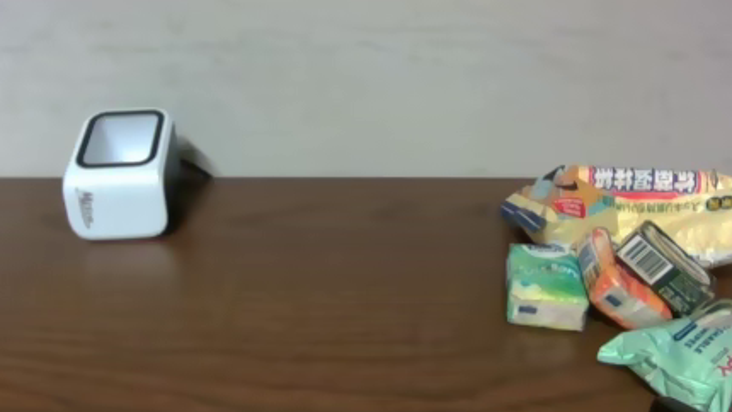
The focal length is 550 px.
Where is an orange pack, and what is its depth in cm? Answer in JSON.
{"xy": [625, 298], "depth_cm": 36.6}
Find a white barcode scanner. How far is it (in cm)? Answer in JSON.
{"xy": [125, 162], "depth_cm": 49.1}
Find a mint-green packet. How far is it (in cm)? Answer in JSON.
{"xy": [727, 348], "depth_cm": 31.4}
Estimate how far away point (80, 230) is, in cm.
49.3
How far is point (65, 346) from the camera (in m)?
0.381
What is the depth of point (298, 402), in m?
0.334
